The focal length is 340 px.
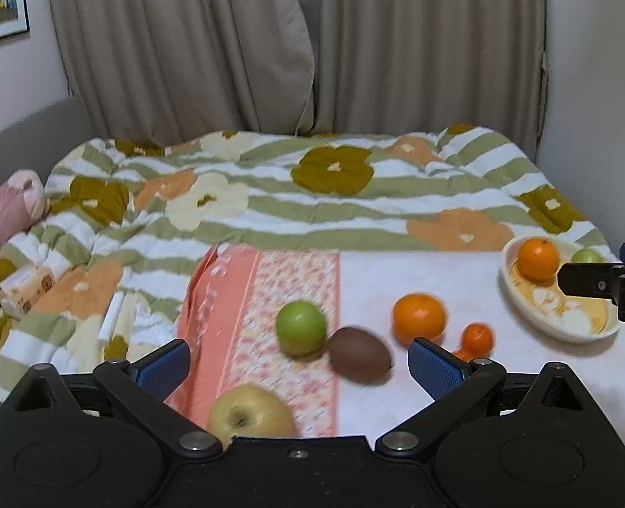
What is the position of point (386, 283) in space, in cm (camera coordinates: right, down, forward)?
(9.2, 3.6, 42.2)

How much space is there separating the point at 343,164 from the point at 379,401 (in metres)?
0.859

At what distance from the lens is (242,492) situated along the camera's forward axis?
0.047 metres

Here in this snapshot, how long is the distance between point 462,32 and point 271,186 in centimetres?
102.2

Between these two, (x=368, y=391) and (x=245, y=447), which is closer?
(x=245, y=447)

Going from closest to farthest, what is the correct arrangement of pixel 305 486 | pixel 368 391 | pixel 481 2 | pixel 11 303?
pixel 305 486 → pixel 368 391 → pixel 11 303 → pixel 481 2

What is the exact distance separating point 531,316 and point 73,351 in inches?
31.09

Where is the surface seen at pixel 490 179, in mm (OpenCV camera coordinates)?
(605, -255, 1041)

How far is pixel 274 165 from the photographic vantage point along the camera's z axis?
1.119 meters

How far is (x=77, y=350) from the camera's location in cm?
56.4

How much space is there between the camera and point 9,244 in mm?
671

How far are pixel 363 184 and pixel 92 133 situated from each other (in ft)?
4.392

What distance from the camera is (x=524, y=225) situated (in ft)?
2.584

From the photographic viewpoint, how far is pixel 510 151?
103.0 cm

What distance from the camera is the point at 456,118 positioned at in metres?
1.342

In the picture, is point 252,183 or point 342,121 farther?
point 342,121

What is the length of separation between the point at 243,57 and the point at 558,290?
4.234 feet

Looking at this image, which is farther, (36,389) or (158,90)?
(158,90)

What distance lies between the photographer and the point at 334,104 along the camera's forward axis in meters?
1.324

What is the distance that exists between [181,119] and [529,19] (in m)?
1.617

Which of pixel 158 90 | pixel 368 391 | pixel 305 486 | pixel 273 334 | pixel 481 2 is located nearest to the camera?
pixel 305 486

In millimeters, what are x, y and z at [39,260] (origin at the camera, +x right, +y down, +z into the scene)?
(-725, 11, 706)

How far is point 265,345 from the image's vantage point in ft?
1.166
